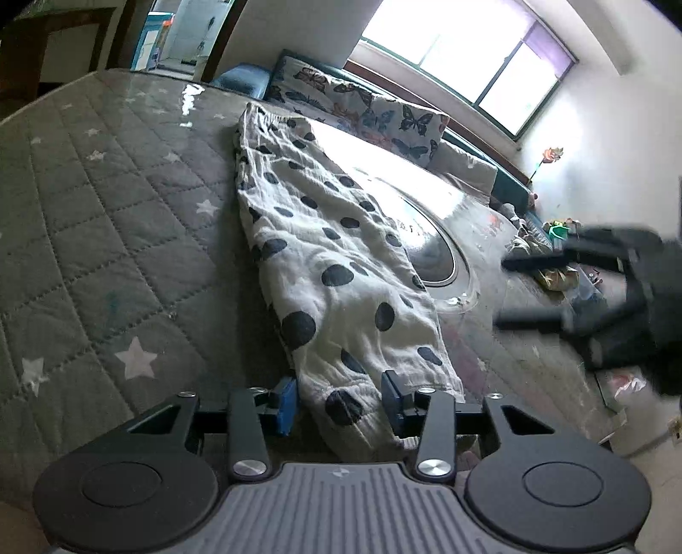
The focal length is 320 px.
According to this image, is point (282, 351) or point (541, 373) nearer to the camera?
point (282, 351)

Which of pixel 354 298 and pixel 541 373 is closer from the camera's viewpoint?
pixel 354 298

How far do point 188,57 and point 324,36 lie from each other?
2.603 meters

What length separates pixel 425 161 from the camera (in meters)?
1.995

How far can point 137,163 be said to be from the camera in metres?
0.248

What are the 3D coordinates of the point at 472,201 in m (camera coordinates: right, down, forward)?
(0.348, -0.269, 0.778)

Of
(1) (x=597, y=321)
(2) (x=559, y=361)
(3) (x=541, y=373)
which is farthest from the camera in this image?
(2) (x=559, y=361)

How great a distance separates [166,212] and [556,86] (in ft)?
12.667

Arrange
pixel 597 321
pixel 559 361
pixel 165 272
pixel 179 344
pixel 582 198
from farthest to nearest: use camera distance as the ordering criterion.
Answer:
1. pixel 582 198
2. pixel 559 361
3. pixel 165 272
4. pixel 179 344
5. pixel 597 321

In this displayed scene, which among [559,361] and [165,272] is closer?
[165,272]

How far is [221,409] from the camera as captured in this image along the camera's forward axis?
90 millimetres

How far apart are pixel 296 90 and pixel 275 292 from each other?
5.999 ft

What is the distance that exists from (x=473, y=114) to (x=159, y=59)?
11.740ft

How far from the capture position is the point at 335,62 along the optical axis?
1.665 metres

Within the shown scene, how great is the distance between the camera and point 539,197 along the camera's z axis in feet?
7.967

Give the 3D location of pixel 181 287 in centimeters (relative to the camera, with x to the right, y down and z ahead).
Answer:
(-10.6, -1.0, 19.2)

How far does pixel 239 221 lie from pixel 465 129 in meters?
2.822

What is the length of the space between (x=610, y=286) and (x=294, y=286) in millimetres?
2437

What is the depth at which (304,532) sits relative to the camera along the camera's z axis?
44 mm

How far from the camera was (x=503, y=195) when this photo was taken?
7.548 ft

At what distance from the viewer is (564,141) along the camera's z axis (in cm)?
217.1

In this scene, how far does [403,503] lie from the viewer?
0.051 m

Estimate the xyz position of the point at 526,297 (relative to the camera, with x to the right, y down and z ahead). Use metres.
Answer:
(0.333, -0.008, 0.510)
